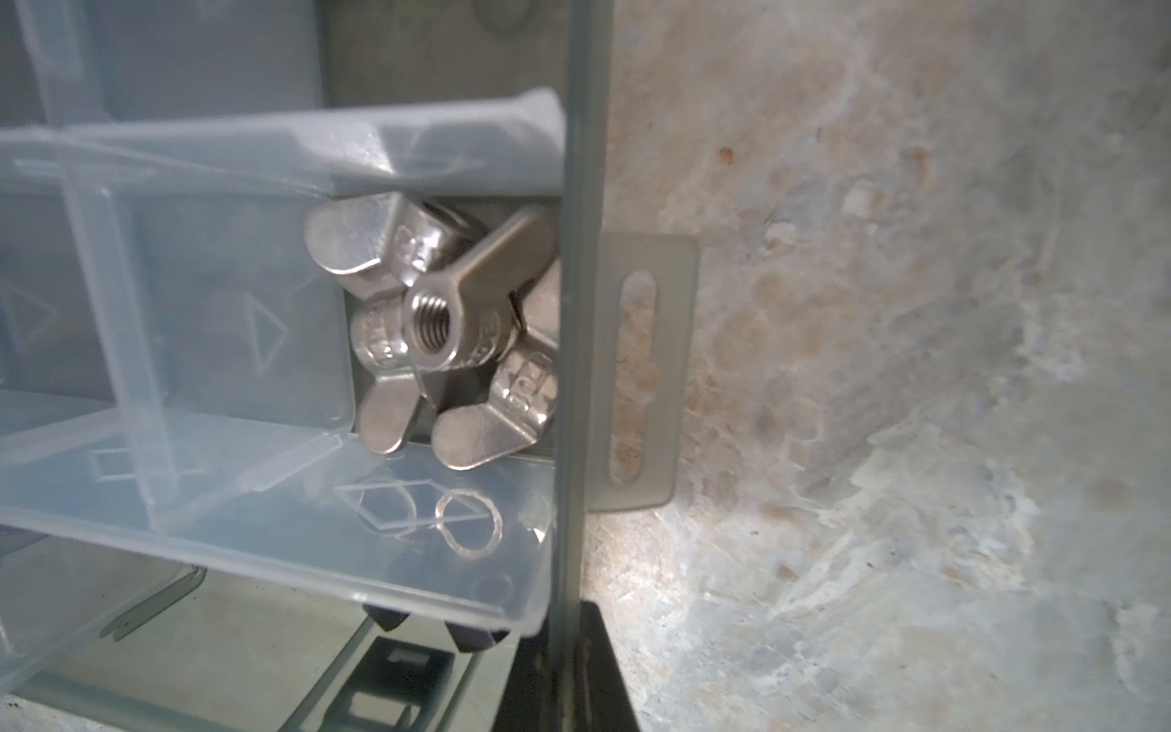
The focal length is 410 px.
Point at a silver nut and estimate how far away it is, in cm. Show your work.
Pixel: (376, 240)
Edges: (312, 256), (486, 227)
Size in the image = √((486 - 312)² + (256 - 227)²) = 176 px
Actual size ≈ 4.1 cm
Depth = focal length × actual size / size in the image = 410 × 4.1 / 176 = 9.6 cm
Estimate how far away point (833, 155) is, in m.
0.090
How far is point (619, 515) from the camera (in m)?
0.120
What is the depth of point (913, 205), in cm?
8.9
